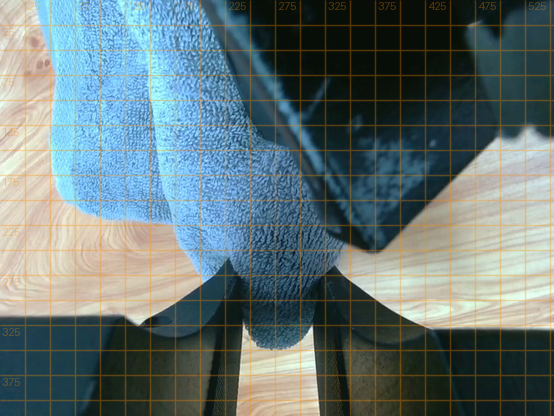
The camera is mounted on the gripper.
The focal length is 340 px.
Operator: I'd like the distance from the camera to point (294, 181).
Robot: The camera is 9.7 centimeters from point (294, 181).
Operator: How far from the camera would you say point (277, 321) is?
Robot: About 11.9 centimeters.
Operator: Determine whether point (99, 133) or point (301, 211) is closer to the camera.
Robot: Point (301, 211) is nearer the lens.
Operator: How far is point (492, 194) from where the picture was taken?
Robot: Somewhere near 13.4 centimeters.
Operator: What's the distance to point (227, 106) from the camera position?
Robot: About 9.6 centimeters from the camera.
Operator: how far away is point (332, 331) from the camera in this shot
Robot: It's 7.8 centimeters away.
